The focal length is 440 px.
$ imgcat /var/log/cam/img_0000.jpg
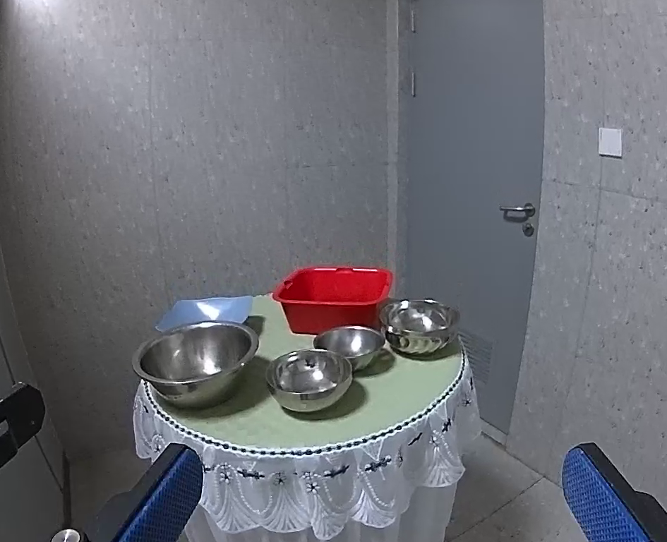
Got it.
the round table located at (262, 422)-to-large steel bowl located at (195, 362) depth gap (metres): 0.12
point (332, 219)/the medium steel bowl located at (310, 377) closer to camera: medium steel bowl located at (310, 377)
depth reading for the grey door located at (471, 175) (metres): 1.80
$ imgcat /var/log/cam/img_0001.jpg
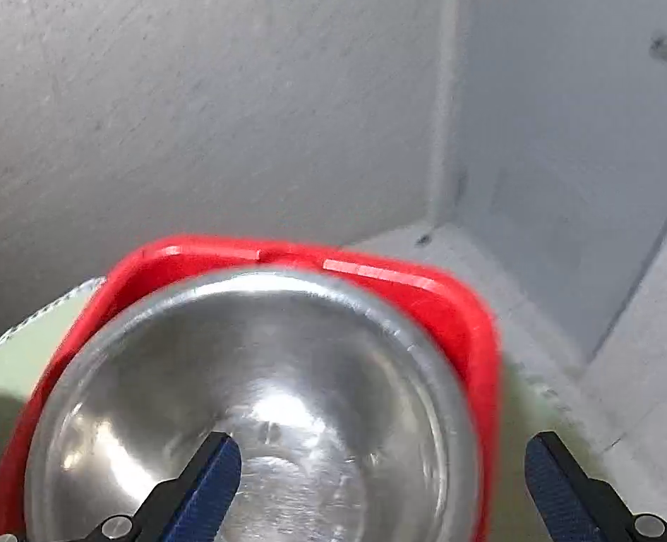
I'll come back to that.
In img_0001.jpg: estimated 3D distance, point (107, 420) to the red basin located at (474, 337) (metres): 0.18
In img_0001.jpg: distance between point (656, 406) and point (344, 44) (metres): 1.36
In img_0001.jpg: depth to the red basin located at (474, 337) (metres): 0.19
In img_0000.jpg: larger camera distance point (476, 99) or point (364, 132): point (364, 132)
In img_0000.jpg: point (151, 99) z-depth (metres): 1.57
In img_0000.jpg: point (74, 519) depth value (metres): 1.36
